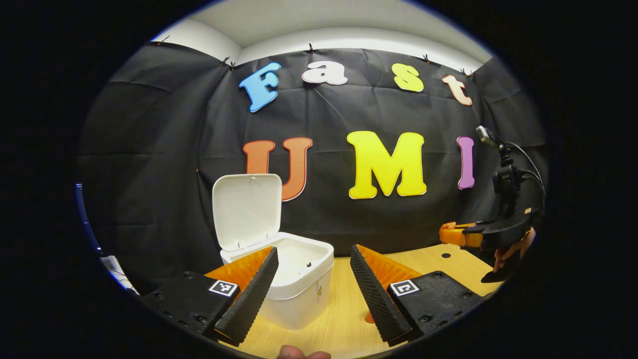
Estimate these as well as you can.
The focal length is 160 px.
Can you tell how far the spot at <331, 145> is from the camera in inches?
23.7 inches
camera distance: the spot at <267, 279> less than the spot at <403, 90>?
yes
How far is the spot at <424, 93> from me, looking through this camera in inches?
21.6 inches
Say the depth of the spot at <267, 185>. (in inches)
13.9 inches
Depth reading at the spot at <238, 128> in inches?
25.2 inches
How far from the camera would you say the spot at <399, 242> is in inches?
24.2 inches
